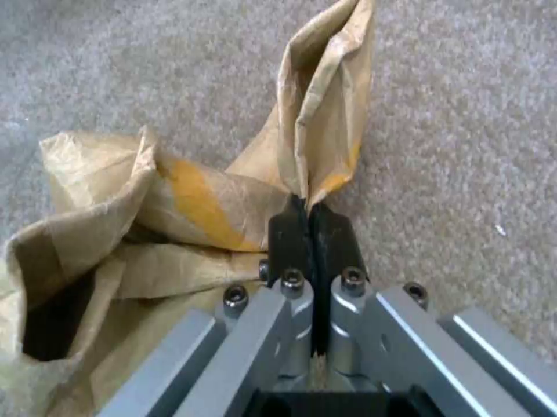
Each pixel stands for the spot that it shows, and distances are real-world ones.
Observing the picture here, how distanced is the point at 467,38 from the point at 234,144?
0.144m

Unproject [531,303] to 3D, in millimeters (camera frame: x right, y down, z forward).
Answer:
(101, 28, 112)

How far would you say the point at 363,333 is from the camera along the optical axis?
0.288 feet

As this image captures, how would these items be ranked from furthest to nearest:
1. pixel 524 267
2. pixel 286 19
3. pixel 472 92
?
pixel 286 19 → pixel 472 92 → pixel 524 267

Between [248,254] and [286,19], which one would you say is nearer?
[248,254]

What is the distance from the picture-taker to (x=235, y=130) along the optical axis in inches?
6.44

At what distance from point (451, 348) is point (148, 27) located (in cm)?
23.7

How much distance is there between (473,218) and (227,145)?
0.413 feet

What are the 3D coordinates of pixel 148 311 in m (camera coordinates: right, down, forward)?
(-0.060, 0.036, 0.130)

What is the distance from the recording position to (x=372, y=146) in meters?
0.148

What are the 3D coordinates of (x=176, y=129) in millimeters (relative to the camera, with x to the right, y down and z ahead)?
(-62, -36, 170)

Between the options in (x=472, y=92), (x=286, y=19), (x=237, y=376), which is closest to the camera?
(x=237, y=376)

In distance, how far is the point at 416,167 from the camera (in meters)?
0.140

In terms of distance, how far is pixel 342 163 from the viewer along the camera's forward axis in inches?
5.04

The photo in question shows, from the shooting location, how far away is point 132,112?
18.1cm

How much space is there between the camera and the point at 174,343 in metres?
0.071

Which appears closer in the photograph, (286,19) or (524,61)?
(524,61)

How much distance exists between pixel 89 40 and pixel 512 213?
284 mm

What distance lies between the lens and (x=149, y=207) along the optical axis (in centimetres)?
11.9

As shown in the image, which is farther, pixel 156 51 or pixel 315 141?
pixel 156 51

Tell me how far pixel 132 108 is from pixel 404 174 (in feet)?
0.547

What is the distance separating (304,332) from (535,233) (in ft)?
0.358

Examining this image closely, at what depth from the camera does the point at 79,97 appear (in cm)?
19.3
